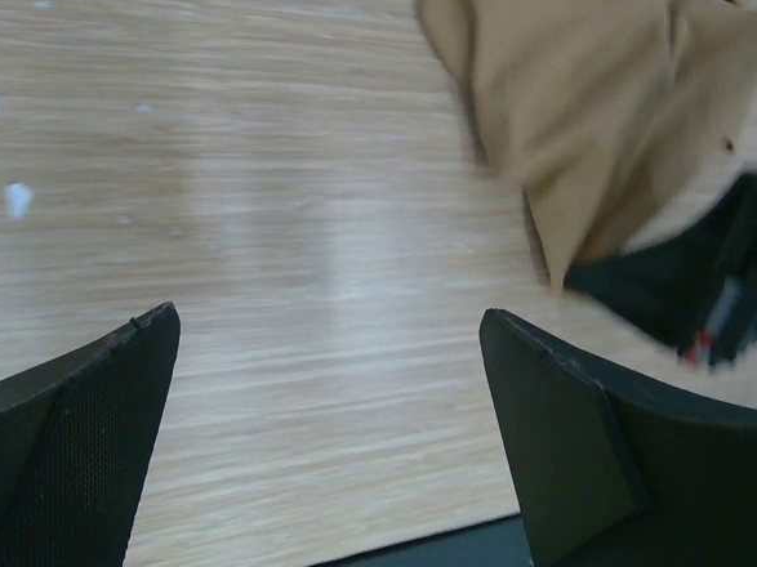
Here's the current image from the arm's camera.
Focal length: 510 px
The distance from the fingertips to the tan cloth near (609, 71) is 234 mm.
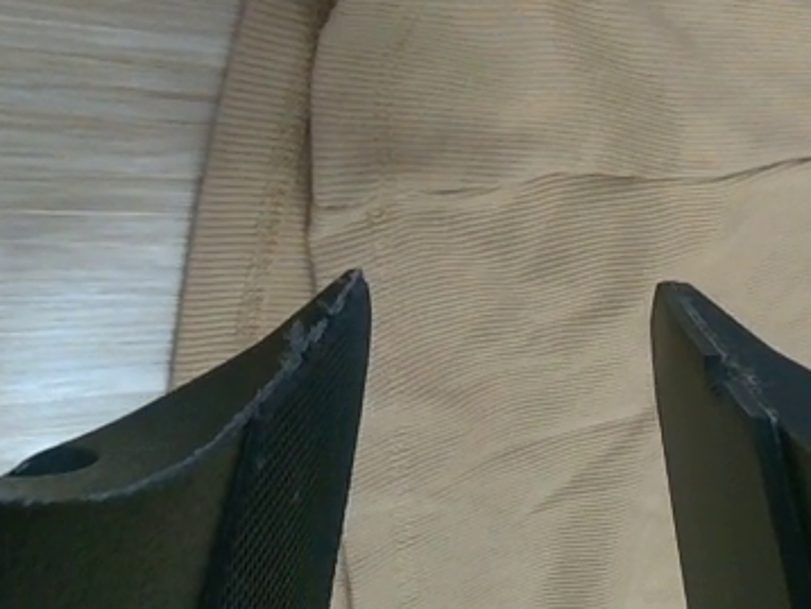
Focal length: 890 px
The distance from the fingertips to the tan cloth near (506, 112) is 63 mm.
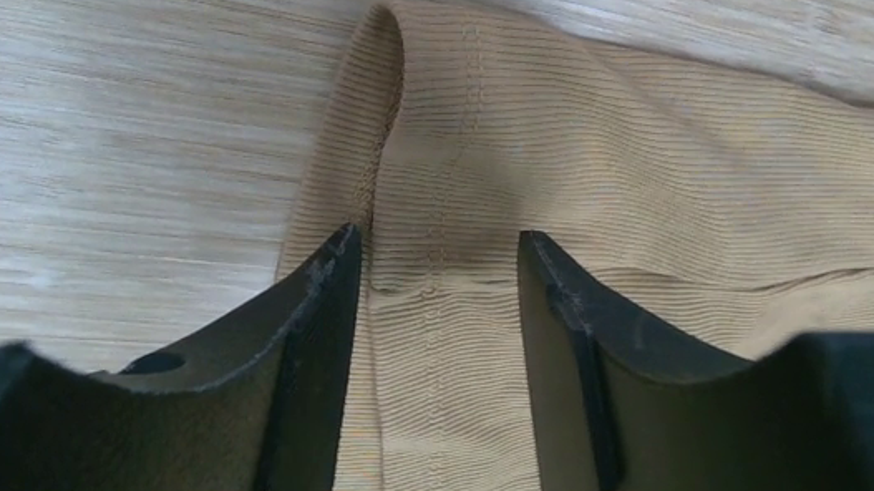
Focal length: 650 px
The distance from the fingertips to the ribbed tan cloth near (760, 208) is 87 mm.
